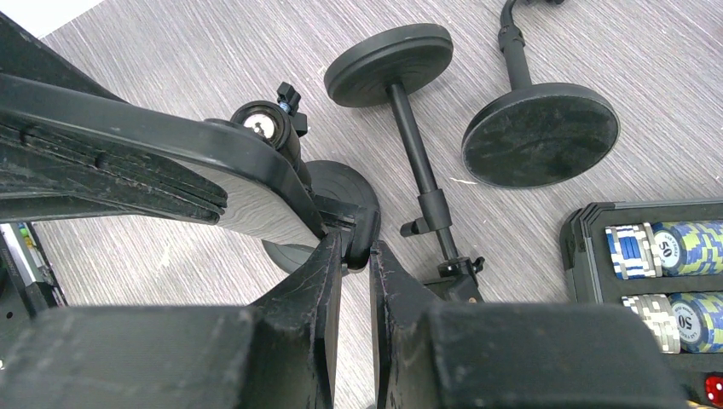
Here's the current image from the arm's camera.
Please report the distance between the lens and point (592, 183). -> 336mm
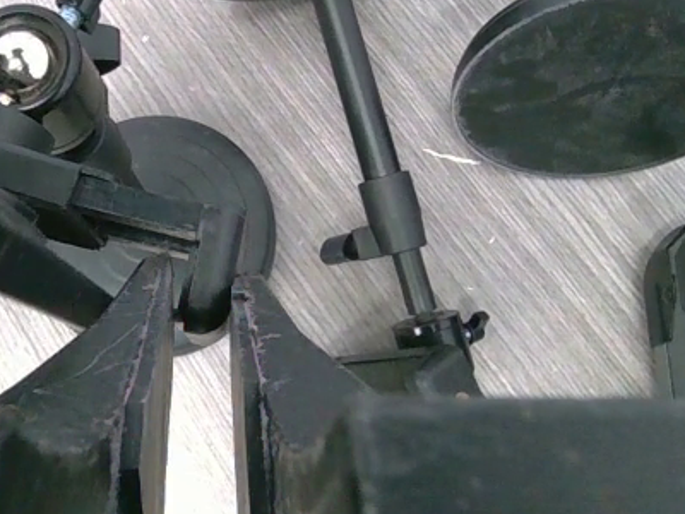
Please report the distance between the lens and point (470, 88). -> 300mm
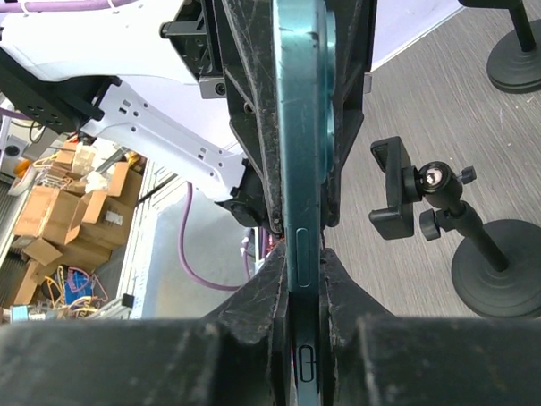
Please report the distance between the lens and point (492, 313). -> 368mm
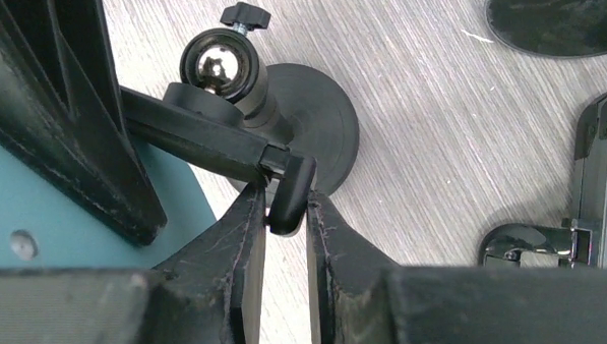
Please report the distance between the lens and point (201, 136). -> 129mm
